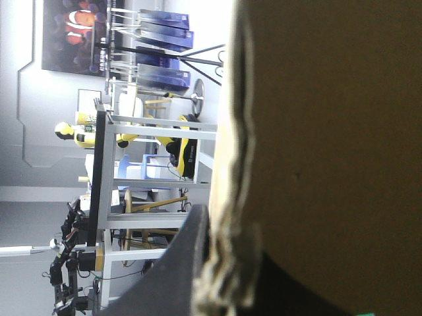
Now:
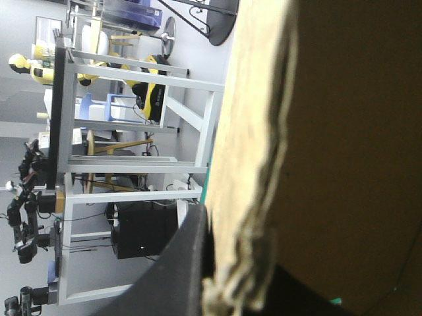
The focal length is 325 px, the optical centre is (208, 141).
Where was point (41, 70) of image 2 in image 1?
[83, 135]
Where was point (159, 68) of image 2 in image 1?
[190, 125]
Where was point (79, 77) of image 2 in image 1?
[117, 139]
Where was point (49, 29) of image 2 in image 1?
[90, 99]
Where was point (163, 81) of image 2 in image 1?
[194, 136]
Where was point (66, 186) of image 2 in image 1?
[106, 243]
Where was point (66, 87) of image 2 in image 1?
[106, 146]
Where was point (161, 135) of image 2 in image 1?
[195, 190]
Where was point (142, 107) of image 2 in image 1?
[175, 165]
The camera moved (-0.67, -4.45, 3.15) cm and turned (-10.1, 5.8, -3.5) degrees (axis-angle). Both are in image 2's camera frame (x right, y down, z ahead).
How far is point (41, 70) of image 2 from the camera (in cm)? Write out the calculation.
In image 1: (83, 135)
Lens distortion: small
With the camera's turn undone = (83, 135) rotated by (10.1, -5.8, 3.5) degrees = (43, 66)
Shift in y = 66 − 70 = -4 px, too small to triangulate
Depth ≈ 294.5 cm
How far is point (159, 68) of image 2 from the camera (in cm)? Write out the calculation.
In image 1: (190, 125)
Lens distortion: small
With the camera's turn undone = (190, 125) rotated by (10.1, -5.8, 3.5) degrees = (159, 64)
Shift in y = 64 − 68 = -4 px, too small to triangulate
Depth ≈ 294.6 cm
